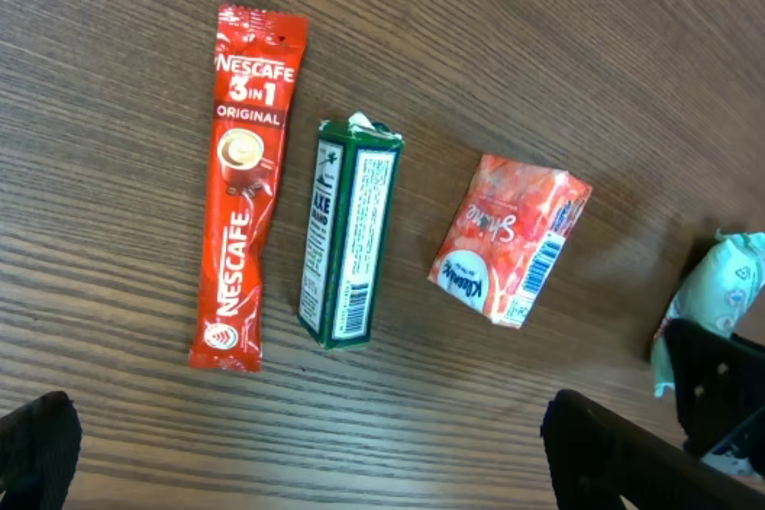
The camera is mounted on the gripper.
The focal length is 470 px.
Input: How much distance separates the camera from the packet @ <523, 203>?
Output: The camera is 21.4 centimeters from the packet @ <523, 203>.
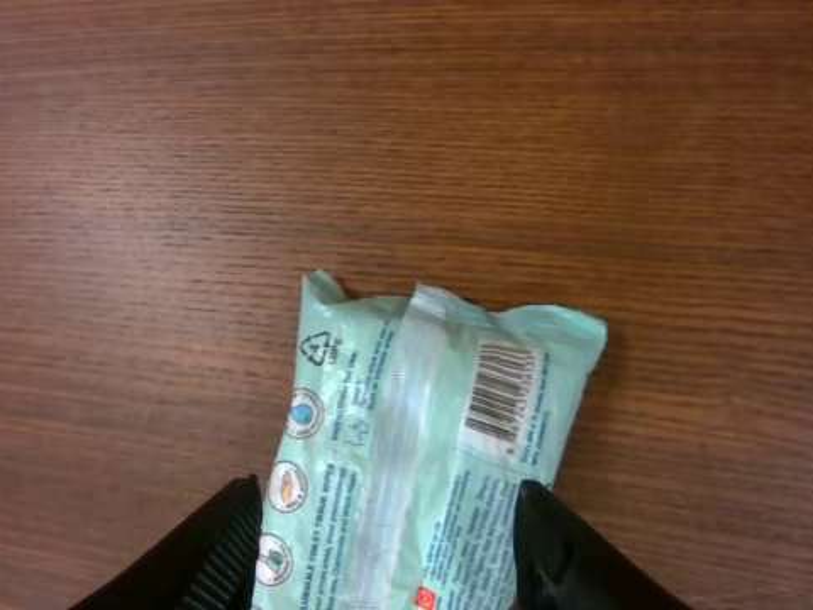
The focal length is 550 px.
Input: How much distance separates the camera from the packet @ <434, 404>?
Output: The camera is 13.3 centimeters from the packet @ <434, 404>.
